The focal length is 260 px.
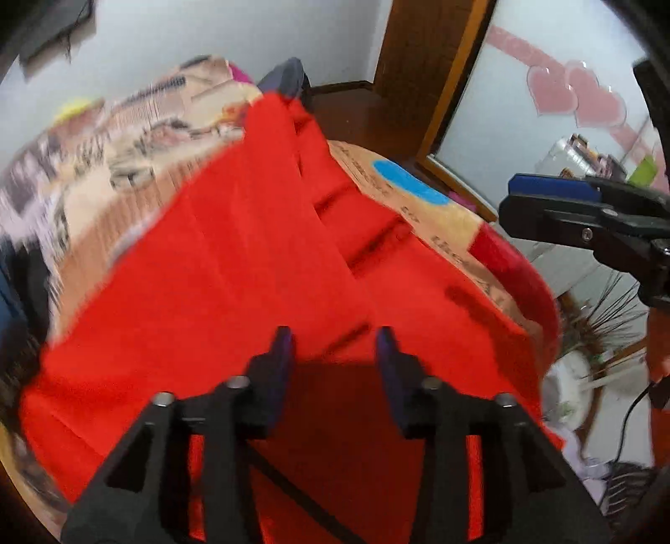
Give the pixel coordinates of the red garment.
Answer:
[235, 260]

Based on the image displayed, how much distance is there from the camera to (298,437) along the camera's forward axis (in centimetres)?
11.6

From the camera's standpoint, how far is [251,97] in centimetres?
51.4

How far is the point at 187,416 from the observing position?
6.1 centimetres

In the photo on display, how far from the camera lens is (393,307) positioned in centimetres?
15.8

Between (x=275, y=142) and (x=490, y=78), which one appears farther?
(x=490, y=78)

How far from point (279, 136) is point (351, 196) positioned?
7.0 cm

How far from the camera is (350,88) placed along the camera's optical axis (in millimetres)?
1764

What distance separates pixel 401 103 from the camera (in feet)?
5.562

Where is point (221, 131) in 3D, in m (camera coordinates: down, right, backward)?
(-0.248, -0.201, -0.378)

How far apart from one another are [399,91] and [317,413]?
7.197 feet

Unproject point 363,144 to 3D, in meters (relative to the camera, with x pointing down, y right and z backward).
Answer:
(-0.712, 0.158, -1.314)

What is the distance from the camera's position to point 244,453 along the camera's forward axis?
2.04 inches

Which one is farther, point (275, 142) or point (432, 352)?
point (275, 142)

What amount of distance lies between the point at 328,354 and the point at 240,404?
0.227 feet

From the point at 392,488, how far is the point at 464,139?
1.276m

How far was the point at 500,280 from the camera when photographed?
8.19 inches

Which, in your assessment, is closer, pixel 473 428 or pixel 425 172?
pixel 473 428
